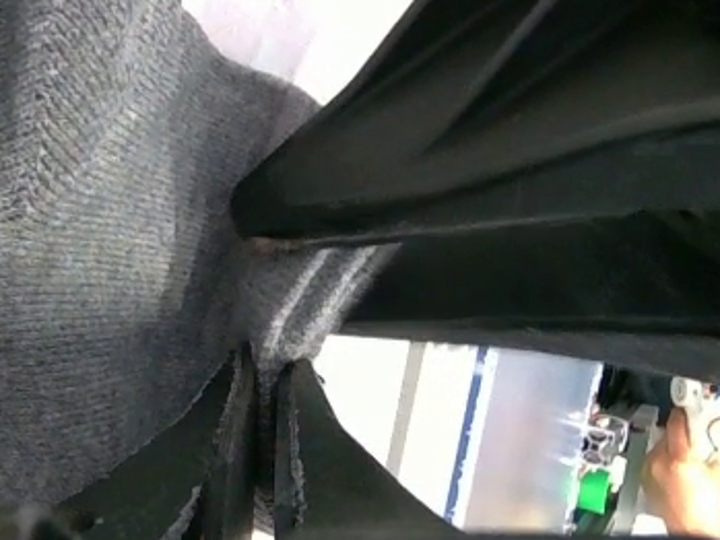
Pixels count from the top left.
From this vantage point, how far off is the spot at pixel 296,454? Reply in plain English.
It's 9.6 cm away.
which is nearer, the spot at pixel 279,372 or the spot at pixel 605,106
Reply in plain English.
Should be the spot at pixel 605,106.
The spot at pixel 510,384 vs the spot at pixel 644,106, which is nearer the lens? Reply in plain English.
The spot at pixel 644,106, it seems.
